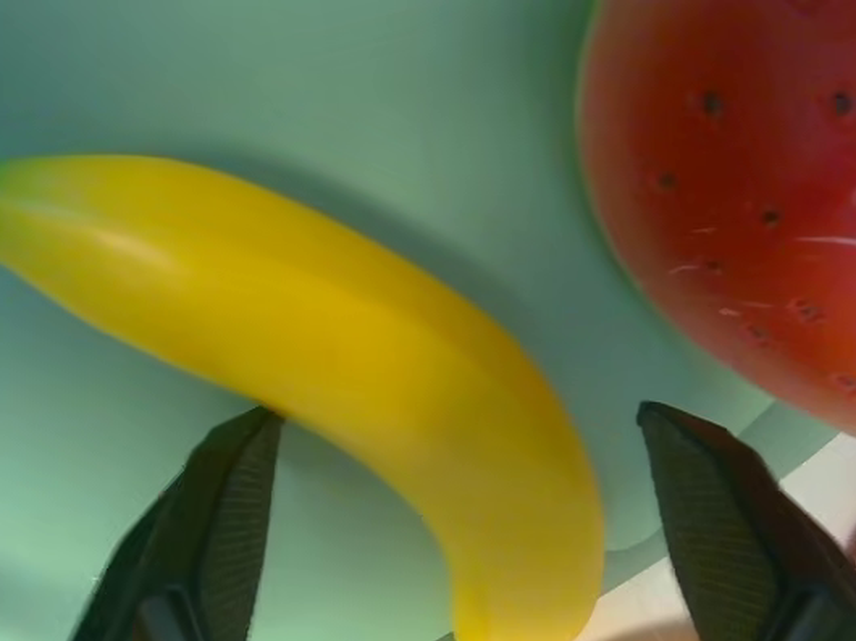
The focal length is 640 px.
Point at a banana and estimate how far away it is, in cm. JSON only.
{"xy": [370, 389], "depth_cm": 11.7}
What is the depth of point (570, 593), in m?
0.152
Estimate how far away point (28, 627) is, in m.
0.143
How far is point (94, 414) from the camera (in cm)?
12.5
